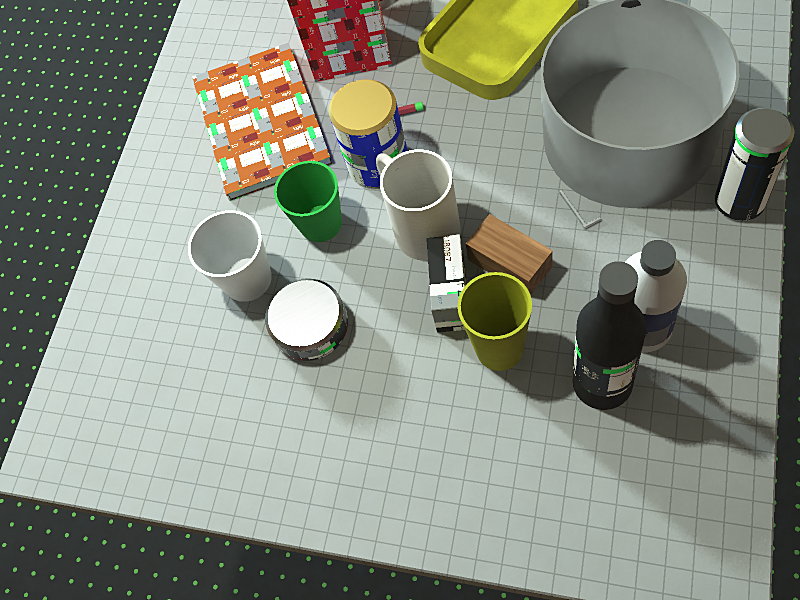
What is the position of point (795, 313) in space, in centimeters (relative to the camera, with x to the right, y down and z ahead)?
(77.2, 2.6, 180.6)

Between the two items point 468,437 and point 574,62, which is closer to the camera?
point 468,437

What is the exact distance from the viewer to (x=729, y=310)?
3.116 feet

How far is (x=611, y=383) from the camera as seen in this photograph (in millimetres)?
856

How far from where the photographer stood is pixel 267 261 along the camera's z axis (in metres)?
1.011

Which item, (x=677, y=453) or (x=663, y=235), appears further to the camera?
(x=663, y=235)

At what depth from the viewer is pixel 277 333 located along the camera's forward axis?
972 millimetres

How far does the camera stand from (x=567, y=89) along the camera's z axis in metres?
1.091

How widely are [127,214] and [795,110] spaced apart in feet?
4.970

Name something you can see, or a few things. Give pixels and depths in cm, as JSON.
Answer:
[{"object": "box", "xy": [446, 280], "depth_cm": 94.7}, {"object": "mug", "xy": [415, 190], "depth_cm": 102.5}]

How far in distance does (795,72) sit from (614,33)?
1.202 m

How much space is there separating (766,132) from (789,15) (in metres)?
0.305

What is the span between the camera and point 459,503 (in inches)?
35.54

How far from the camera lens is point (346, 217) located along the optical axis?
1.064m

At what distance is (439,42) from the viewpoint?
1153 millimetres

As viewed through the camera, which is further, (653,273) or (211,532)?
(211,532)

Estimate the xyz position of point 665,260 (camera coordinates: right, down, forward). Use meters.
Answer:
(0.234, -0.035, 0.816)

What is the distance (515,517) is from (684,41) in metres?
0.552
